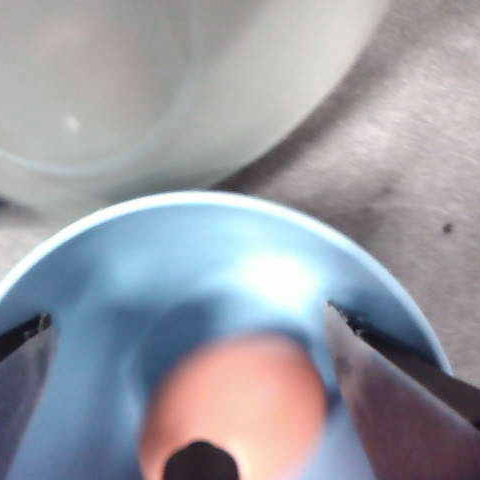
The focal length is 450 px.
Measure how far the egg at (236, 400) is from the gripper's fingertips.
1.0 in
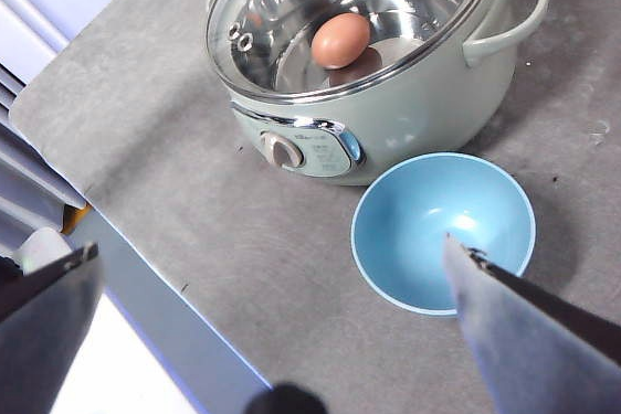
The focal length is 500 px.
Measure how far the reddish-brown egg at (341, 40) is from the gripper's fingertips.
13.4 in
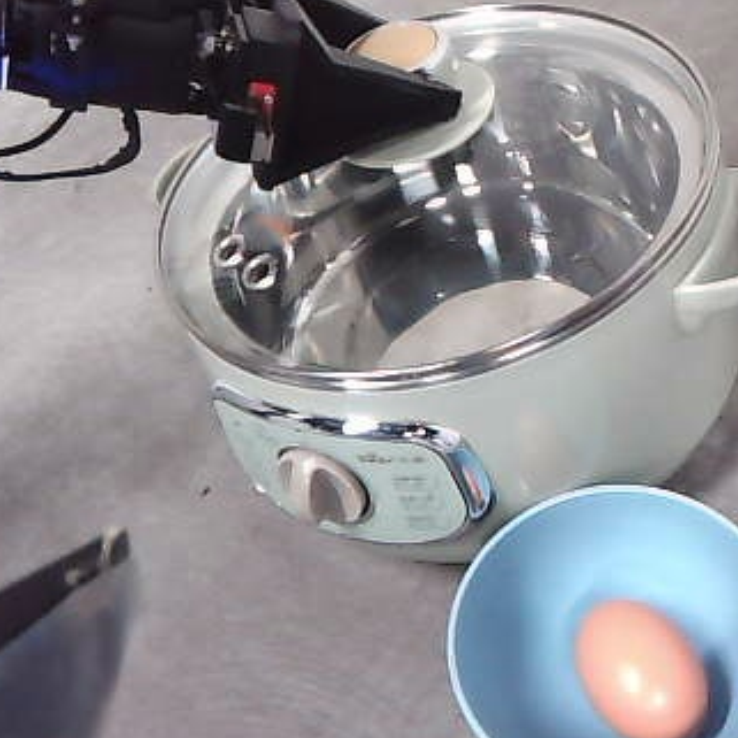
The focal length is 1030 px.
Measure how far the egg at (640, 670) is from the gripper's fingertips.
10.1 in
